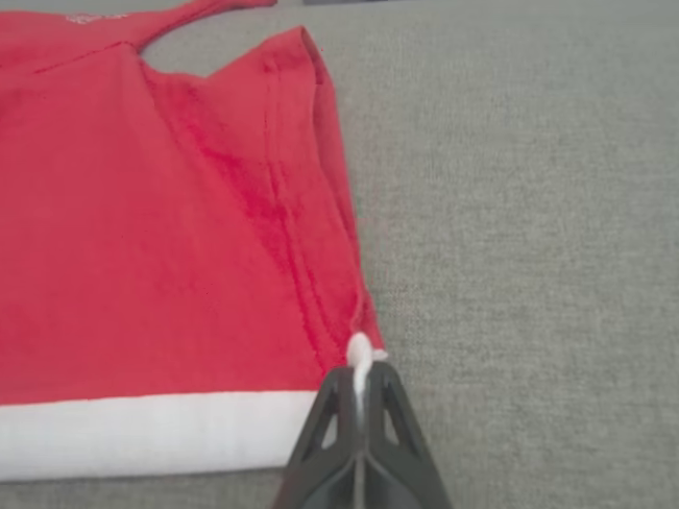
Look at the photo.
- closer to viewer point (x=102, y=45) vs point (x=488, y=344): point (x=488, y=344)
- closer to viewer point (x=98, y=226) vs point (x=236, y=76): point (x=98, y=226)
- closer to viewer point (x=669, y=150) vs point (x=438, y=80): point (x=669, y=150)
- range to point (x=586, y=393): 11.2 centimetres
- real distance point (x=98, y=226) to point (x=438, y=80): 12.6 centimetres
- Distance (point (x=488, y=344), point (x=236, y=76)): 13.4 centimetres
